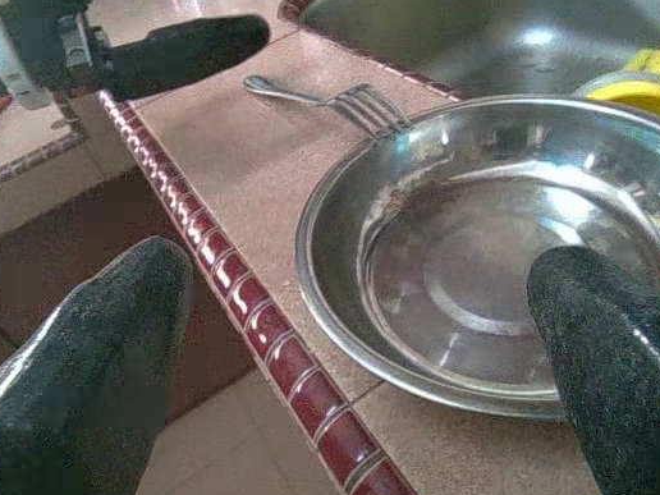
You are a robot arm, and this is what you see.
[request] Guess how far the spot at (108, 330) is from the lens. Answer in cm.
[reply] 6.8 centimeters.
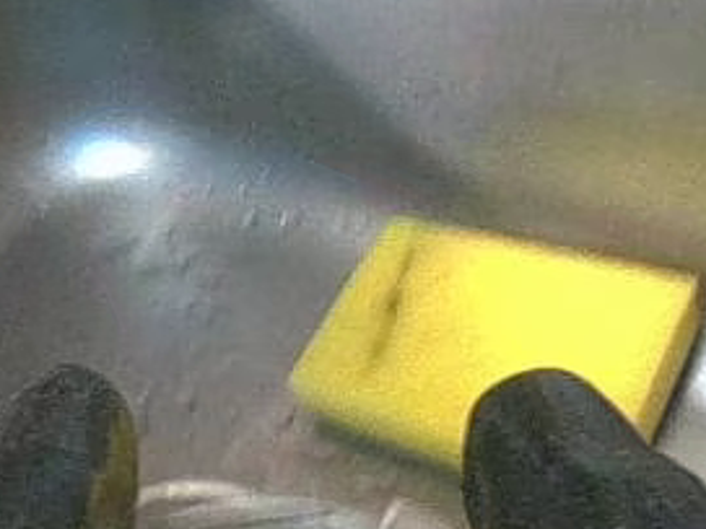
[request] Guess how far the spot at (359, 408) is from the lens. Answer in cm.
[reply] 28.2 centimeters.
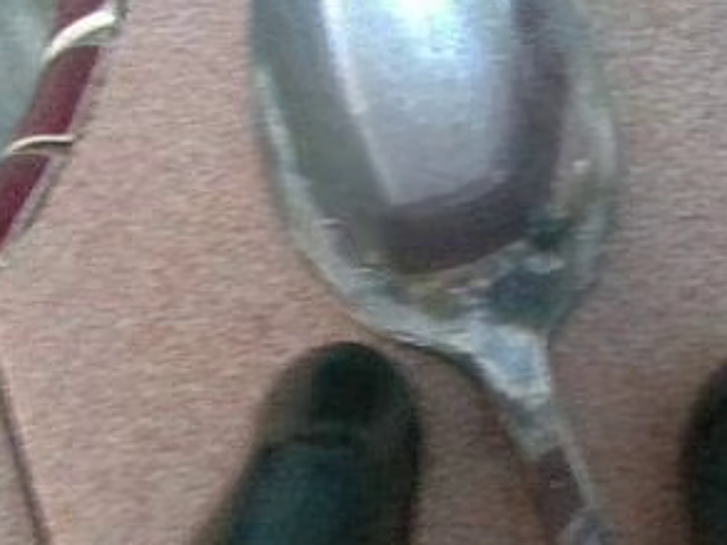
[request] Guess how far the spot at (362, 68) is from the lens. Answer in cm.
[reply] 11.1 centimeters.
